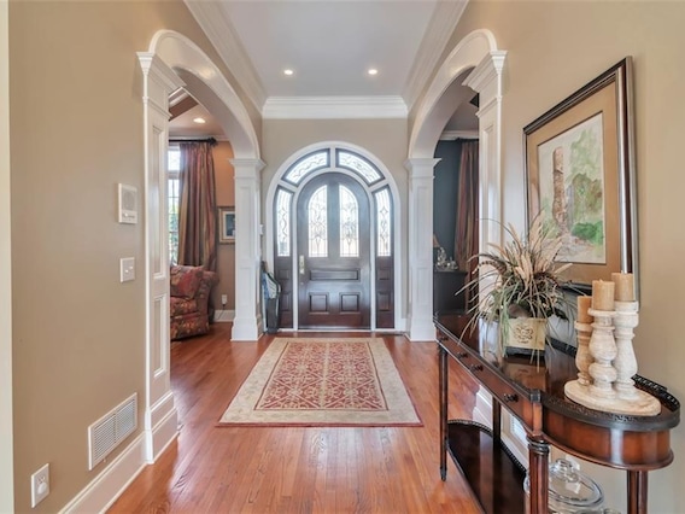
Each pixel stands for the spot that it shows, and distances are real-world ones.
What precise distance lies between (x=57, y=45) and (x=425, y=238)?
4018mm

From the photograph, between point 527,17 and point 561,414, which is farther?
point 527,17

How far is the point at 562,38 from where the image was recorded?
160 centimetres

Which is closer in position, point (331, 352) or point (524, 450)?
point (524, 450)

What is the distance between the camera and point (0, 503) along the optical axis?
118 centimetres

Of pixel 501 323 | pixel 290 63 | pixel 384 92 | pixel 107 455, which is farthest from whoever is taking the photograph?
pixel 384 92

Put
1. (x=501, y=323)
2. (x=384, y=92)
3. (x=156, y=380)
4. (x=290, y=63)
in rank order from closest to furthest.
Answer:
1. (x=501, y=323)
2. (x=156, y=380)
3. (x=290, y=63)
4. (x=384, y=92)

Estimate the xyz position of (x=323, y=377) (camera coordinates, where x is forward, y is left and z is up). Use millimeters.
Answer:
(3401, 183, -1126)

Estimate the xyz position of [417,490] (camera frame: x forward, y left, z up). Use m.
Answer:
(1.86, -0.38, -1.18)

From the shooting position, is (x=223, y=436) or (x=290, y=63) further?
(x=290, y=63)

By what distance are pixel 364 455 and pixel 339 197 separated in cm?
364

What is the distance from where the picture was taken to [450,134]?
5883 mm

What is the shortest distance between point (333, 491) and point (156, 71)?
252cm

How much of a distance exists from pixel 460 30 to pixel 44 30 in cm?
265

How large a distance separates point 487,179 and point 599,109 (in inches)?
39.8

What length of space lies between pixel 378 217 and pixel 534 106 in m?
3.39

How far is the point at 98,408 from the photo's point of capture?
1.64 m

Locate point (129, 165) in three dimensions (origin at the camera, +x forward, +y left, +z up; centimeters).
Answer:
(190, 115, 49)

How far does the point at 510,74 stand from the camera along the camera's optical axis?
206 centimetres

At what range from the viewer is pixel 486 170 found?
237cm

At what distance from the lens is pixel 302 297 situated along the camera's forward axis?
5.21 metres

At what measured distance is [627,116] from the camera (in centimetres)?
122

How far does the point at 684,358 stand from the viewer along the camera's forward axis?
107 cm
